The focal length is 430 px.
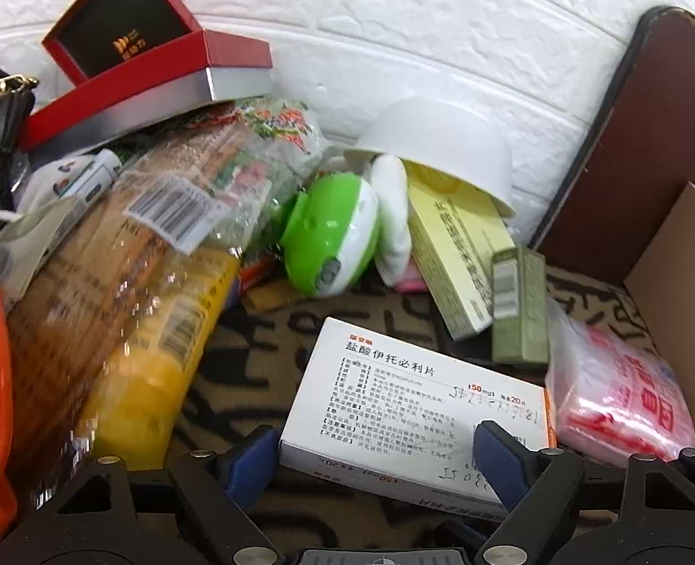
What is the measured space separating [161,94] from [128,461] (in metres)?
0.16

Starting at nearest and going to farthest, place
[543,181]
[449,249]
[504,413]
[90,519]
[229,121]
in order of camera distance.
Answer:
1. [90,519]
2. [504,413]
3. [229,121]
4. [449,249]
5. [543,181]

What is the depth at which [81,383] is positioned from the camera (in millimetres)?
119

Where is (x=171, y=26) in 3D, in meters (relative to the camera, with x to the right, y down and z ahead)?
(-0.124, -0.181, 0.240)

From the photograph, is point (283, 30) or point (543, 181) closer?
point (283, 30)

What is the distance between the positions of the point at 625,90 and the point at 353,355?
0.28 m

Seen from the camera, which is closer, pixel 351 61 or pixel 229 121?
pixel 229 121

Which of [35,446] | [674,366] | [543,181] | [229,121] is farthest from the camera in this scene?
[543,181]

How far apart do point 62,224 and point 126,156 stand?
0.169 ft

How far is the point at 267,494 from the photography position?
0.14m

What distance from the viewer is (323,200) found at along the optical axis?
0.608ft

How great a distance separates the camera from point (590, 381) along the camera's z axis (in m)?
0.19

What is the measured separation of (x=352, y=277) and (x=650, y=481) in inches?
5.71

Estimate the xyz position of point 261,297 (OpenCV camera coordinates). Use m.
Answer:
(-0.043, 0.007, 0.212)

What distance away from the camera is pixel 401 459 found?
0.429 feet

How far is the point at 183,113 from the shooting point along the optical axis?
196mm

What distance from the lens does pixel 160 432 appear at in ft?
0.43

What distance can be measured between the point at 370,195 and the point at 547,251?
217mm

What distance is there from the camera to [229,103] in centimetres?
19.2

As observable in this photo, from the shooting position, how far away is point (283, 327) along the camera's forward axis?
0.677ft

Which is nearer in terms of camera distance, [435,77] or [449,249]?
[449,249]

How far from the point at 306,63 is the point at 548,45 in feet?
0.56

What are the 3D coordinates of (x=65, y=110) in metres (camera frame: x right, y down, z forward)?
(-0.151, -0.096, 0.177)
